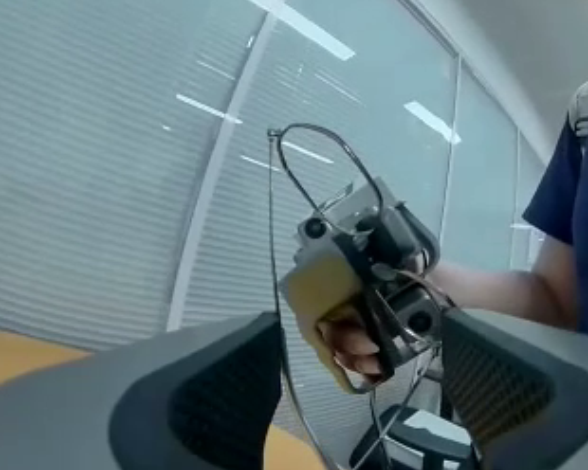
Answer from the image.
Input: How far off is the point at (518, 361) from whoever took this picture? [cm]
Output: roughly 5 centimetres
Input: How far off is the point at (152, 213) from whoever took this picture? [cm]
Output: roughly 71 centimetres
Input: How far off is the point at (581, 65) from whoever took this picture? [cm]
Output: roughly 146 centimetres
